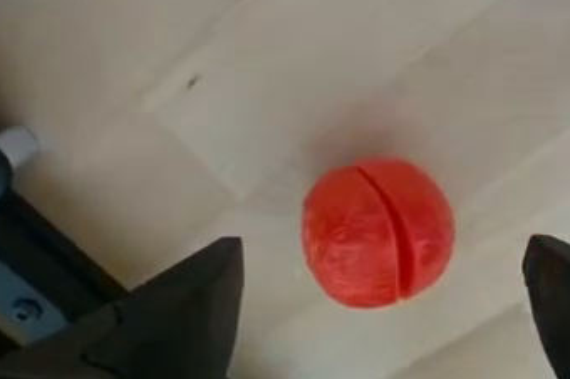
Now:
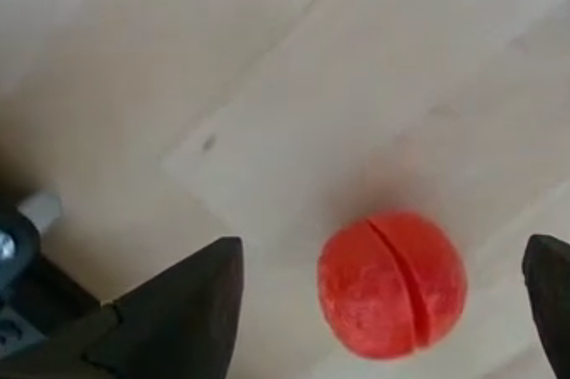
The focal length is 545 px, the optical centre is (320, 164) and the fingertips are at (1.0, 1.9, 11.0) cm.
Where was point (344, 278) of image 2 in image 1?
[329, 222]
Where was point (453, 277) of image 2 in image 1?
[442, 227]
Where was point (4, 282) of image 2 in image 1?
out of view
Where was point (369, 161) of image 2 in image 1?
[358, 106]
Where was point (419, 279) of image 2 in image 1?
[409, 228]
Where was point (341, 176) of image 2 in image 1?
[327, 121]
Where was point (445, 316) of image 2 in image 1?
[431, 265]
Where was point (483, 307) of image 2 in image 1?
[472, 260]
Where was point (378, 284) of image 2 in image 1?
[364, 229]
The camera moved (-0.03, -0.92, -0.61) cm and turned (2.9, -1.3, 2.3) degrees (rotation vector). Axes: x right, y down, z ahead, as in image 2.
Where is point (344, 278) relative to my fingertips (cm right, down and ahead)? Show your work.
Match in image 1: (329, 222)
Lens distortion: small
Without the rotation = (329, 222) rotated by (-2.9, 1.3, -2.3) degrees = (344, 249)
Shift in y = 249 - 278 = -29 px
Pixels from centre = 249 - 164 = 85 px
Depth = (focal length × move down - pixels from centre × move ahead) / shift = (545 × (-0.92) - 85 × (-0.61)) / (-29) = (-501.4 - (-51.85)) / (-29) = -449.55 / (-29) = 15.5 cm
Right of the camera = (x - centre x) × depth / focal length = (344 - 320) × 15.5 / 545 = 0.7 cm
Down from the camera = (y - centre y) × depth / focal length = (278 - 164) × 15.5 / 545 = 3.2 cm
Offset = (right, down, depth) - fingertips = (0.7, 3.2, 15.5) - (1.0, 1.9, 11.0) = (-0.3, 1.3, 4.5) cm
Would closing now pinch that exact spot? no
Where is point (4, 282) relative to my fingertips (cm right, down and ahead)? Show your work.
Match in image 1: out of view, so can't triangulate
Depth by eye ≈ 16.8 cm
Right of the camera ≈ -9.9 cm
Down from the camera ≈ 3.7 cm
Offset = (right, down, depth) - fingertips = (-9.9, 3.7, 16.8) - (1.0, 1.9, 11.0) = (-10.9, 1.8, 5.8) cm
Would closing now pinch that exact spot? no
